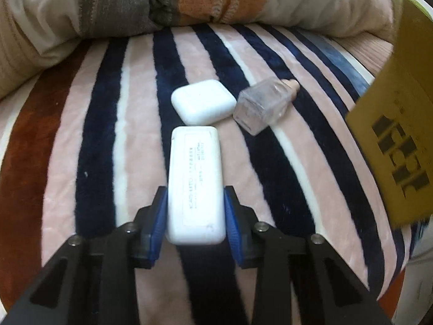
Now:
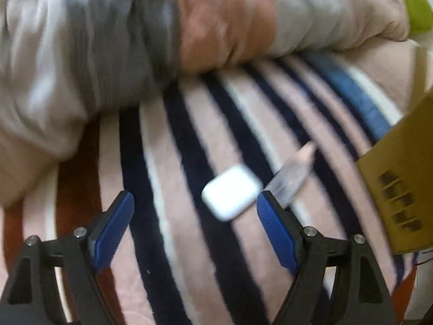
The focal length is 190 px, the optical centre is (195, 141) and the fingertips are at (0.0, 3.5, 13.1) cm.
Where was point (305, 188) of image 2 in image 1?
[287, 118]
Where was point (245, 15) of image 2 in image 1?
out of view
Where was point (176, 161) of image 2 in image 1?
[151, 75]
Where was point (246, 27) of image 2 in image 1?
out of view
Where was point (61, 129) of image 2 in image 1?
[54, 31]
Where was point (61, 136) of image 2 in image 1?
[52, 35]
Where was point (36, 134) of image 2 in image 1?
[31, 24]
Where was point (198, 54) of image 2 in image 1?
out of view
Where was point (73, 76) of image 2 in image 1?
out of view
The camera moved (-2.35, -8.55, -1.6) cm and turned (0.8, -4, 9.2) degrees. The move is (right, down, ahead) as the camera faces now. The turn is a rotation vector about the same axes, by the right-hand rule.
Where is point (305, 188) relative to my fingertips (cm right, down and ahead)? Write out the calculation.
In image 1: (287, 118)
Lens distortion: too large to triangulate
Depth by eye ~ 17.9 cm
Right of the camera ~ 12.1 cm
Down from the camera ~ 5.1 cm
Offset = (right, down, depth) - fingertips = (12.1, 5.1, 17.9) - (0.0, 3.5, 13.1) = (12.1, 1.6, 4.8) cm
Between the fingers? no
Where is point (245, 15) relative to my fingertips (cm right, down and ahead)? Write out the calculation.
In image 1: out of view, so can't triangulate
Depth by eye ~ 20.2 cm
Right of the camera ~ 6.6 cm
Down from the camera ~ -16.4 cm
Offset = (right, down, depth) - fingertips = (6.6, -16.4, 20.2) - (0.0, 3.5, 13.1) = (6.6, -19.9, 7.1) cm
Between the fingers? no
